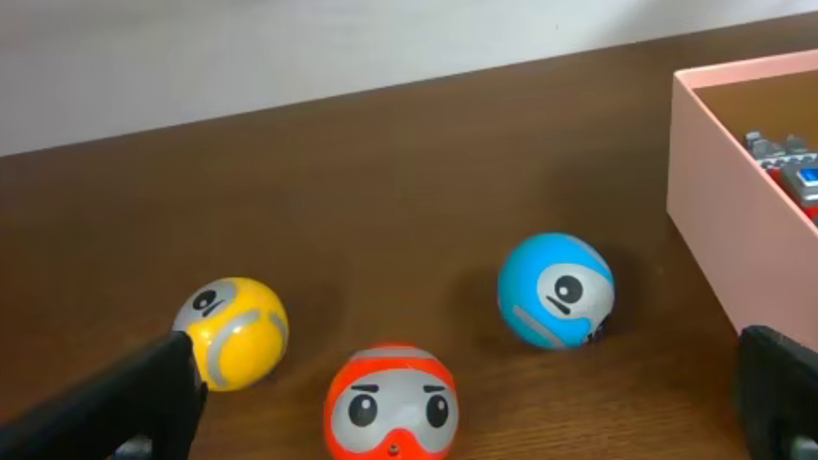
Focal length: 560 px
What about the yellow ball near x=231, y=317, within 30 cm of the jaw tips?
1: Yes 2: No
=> 1
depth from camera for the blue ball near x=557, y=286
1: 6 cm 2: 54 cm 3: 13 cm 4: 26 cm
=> 4
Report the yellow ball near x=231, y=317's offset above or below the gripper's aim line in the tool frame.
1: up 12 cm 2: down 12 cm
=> 2
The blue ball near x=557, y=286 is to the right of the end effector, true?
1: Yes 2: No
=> 1
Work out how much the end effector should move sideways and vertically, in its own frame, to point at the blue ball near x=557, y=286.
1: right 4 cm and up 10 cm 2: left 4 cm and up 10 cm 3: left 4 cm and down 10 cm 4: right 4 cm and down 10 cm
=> 4
